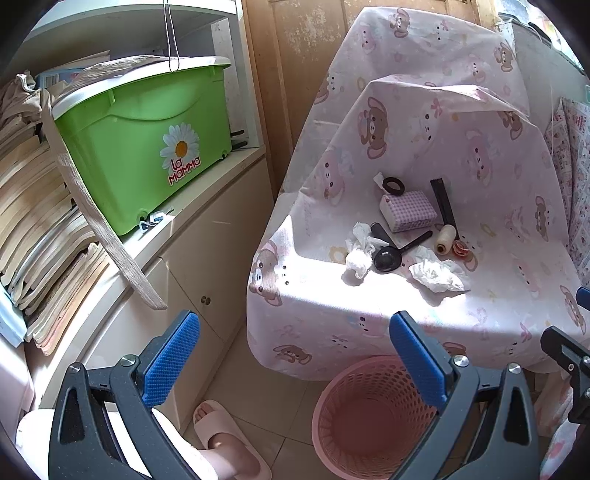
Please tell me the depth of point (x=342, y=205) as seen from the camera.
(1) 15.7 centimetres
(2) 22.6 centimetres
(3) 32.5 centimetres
3

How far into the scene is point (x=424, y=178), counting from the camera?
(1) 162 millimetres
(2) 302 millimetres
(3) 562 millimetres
2

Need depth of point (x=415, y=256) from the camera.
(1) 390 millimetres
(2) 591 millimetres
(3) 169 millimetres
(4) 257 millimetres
4

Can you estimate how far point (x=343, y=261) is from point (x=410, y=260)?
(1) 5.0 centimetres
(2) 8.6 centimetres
2

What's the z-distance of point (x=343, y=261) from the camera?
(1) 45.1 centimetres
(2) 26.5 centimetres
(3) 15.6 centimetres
2

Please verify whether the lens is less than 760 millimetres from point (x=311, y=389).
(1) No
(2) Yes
2

